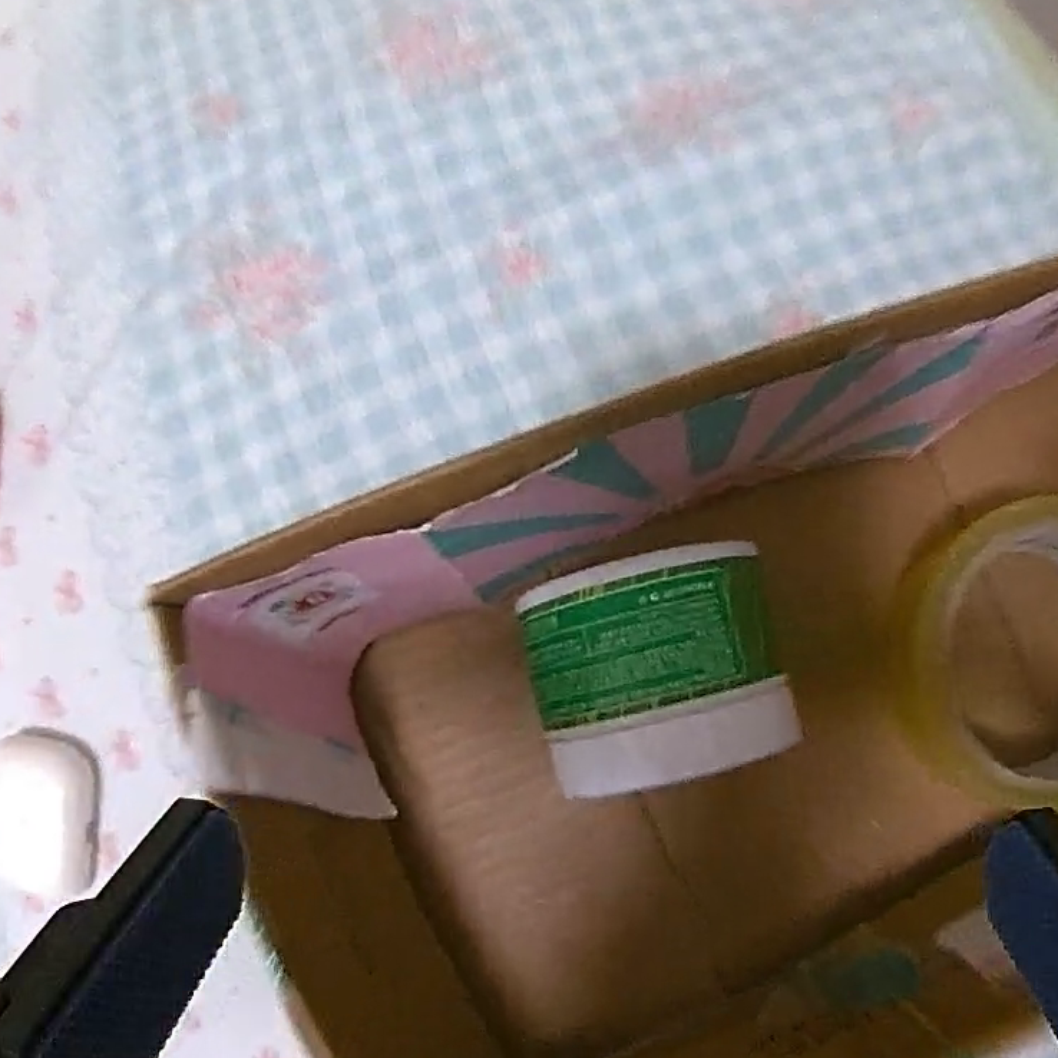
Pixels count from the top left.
Prompt: Find the white case. Give the pixel, then the depth in cm.
Response: [42, 810], 21.7 centimetres

Prompt: For a two-finger grasp, how wide is the green-labelled white jar seen at [655, 667]? Report lengths in cm. Just the number.
Response: 5.2

